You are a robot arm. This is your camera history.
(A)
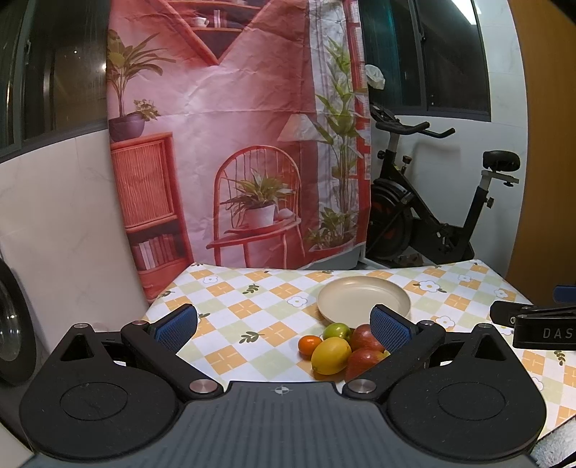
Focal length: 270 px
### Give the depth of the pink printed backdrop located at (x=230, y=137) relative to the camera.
Estimated at 0.92 m.

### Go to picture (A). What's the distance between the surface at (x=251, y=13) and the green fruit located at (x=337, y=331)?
Roughly 1.13 m in a straight line.

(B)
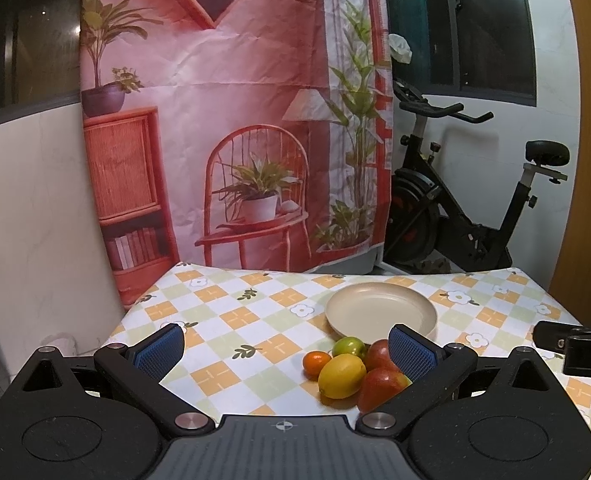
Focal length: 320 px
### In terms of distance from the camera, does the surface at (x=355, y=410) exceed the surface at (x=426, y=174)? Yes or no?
No.

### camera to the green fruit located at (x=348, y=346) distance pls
Somewhere near 0.42 m.

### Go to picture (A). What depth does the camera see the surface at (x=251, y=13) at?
The depth is 0.77 m.

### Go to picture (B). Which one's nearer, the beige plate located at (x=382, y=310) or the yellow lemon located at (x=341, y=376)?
Looks like the yellow lemon.

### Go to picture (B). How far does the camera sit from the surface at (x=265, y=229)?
The surface at (x=265, y=229) sits about 1.13 m away.

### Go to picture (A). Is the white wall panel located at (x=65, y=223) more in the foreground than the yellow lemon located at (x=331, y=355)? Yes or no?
No.

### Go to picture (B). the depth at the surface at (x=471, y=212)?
1.51 m.

